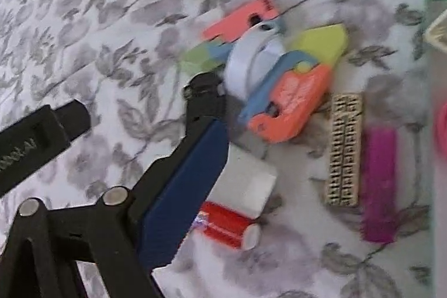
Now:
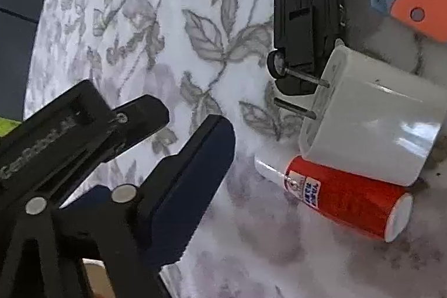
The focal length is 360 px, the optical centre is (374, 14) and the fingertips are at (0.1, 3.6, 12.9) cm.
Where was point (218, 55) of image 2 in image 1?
[143, 135]
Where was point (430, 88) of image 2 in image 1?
[267, 166]
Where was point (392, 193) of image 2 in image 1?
[246, 222]
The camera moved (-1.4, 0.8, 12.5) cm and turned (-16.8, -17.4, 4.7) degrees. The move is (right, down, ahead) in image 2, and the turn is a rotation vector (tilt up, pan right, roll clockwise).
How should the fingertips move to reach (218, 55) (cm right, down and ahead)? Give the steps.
Same point in image 1: (143, 135)
Lens distortion: too large to triangulate
Depth by eye ≈ 20.6 cm
Right of the camera ≈ -9.5 cm
Down from the camera ≈ 2.5 cm
Offset = (right, down, depth) - fingertips = (-9.5, 2.5, 20.6) - (0.1, 3.6, 12.9) = (-9.6, -1.1, 7.7) cm
Between the fingers? no
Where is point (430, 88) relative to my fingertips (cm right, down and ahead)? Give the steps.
Same point in image 1: (267, 166)
Lens distortion: too large to triangulate
Depth by eye ≈ 12.6 cm
Right of the camera = (x - centre x) × depth / focal length = (430 - 374) × 12.6 / 360 = 2.0 cm
Down from the camera = (y - centre y) × depth / focal length = (88 - 14) × 12.6 / 360 = 2.6 cm
Offset = (right, down, depth) - fingertips = (2.0, 2.6, 12.6) - (0.1, 3.6, 12.9) = (1.9, -1.0, -0.3) cm
Between the fingers? maybe
